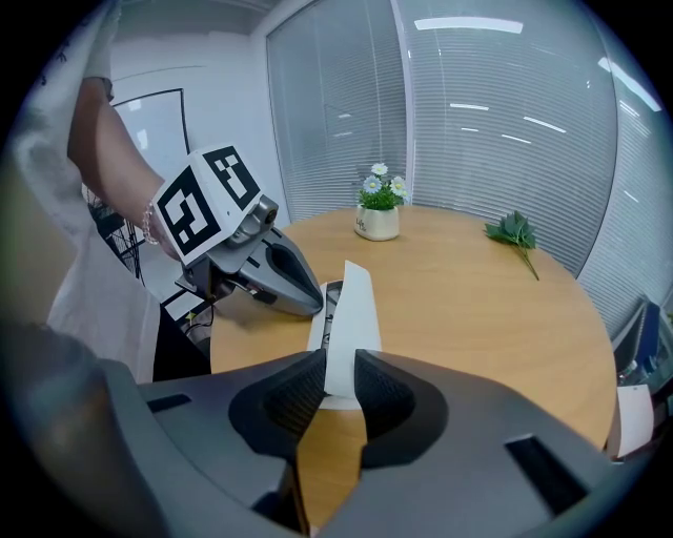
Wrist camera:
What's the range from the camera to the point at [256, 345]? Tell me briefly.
Around 18.3 cm.

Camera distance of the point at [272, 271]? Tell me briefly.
About 15.1 cm.

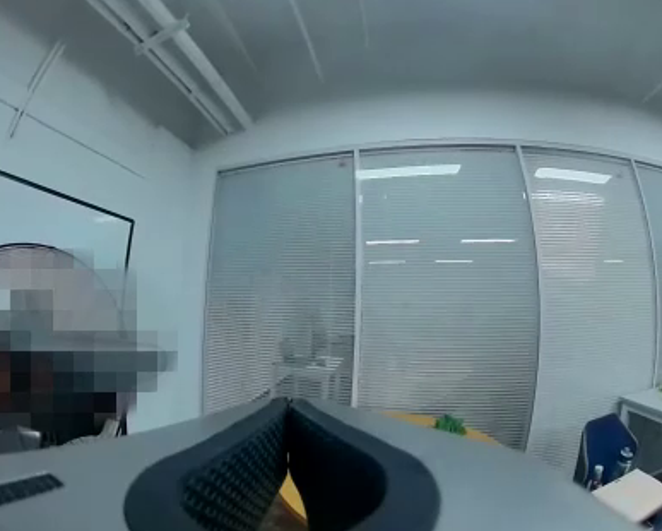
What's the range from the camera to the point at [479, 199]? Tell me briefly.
Around 165.6 cm.

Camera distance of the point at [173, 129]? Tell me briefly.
About 186.8 cm.

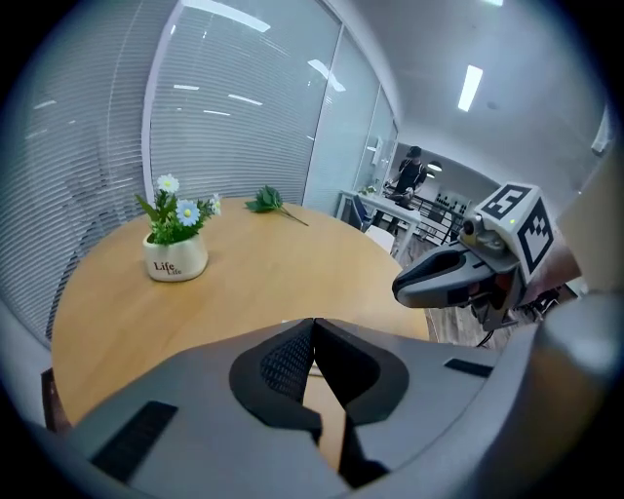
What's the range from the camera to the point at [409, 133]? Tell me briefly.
Around 276.8 cm.

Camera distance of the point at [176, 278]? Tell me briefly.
About 22.2 cm.

